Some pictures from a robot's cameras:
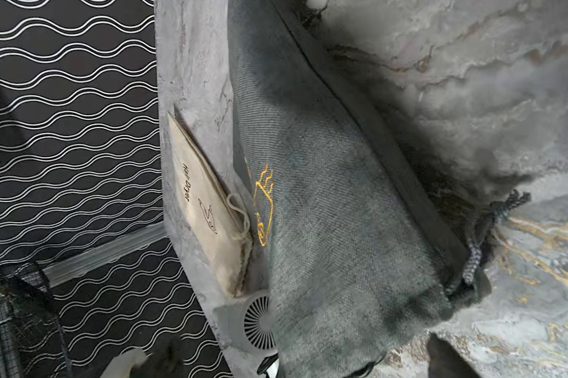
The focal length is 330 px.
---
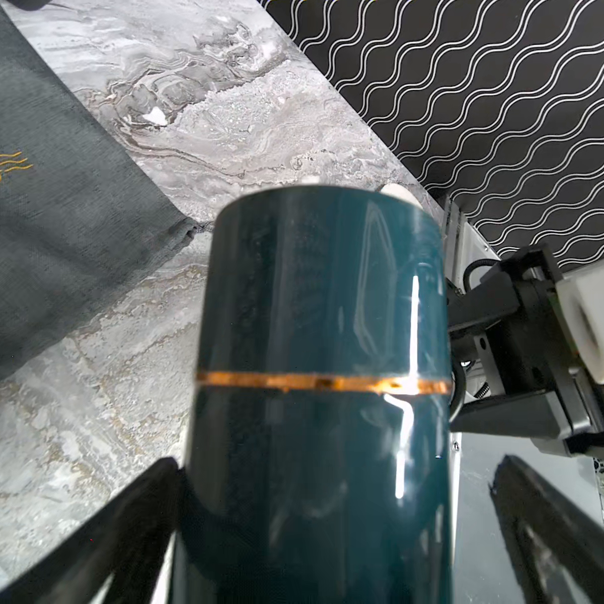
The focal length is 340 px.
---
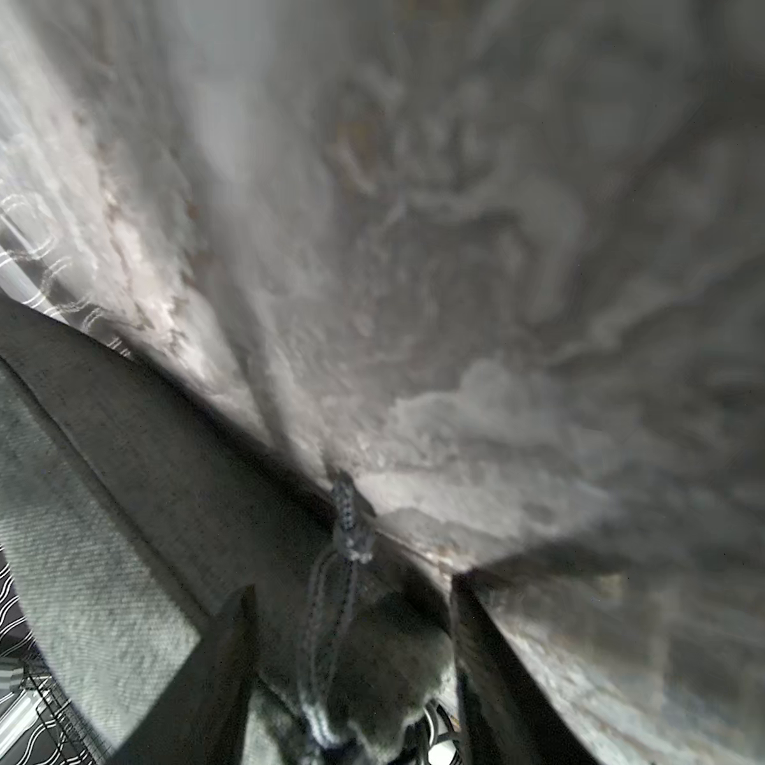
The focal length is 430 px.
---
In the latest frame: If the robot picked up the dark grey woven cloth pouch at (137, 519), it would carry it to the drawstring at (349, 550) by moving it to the right in the frame.
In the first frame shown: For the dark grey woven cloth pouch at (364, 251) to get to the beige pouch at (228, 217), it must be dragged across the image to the left.
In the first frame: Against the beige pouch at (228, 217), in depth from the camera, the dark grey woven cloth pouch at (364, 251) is closer.
